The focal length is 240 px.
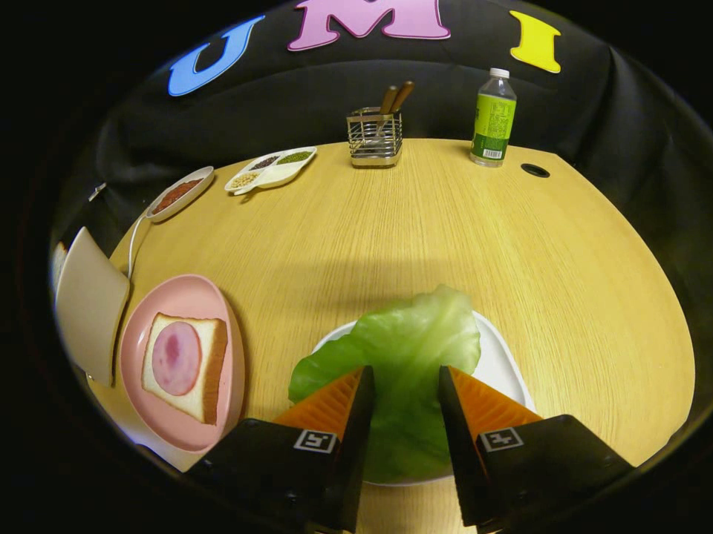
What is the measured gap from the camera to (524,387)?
4.28 inches

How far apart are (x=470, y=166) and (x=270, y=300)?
366 mm

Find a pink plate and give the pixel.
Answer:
(184, 293)

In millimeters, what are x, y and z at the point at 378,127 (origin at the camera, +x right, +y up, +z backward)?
(19, 241, -312)

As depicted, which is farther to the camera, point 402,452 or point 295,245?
point 295,245

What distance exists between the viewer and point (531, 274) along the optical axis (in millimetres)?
180

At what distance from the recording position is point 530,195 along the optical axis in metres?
0.264

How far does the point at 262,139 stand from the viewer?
1.777 feet

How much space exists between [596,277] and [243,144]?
0.806m

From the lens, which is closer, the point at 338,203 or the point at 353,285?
the point at 353,285

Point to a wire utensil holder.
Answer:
(374, 136)

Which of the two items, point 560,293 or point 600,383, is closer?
point 600,383

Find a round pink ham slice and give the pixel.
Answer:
(176, 358)

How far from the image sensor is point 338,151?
18.19 inches

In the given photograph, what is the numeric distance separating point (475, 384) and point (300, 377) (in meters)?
0.104

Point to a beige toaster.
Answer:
(88, 304)

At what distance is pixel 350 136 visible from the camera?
34.3cm

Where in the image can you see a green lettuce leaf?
[403, 348]

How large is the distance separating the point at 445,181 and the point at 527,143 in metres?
0.486

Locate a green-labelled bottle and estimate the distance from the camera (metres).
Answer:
(494, 118), 0.258 metres

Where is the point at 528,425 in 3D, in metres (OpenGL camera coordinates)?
(0.057, -0.066, -0.052)

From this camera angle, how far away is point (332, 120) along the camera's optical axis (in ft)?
1.637

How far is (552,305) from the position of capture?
0.505ft
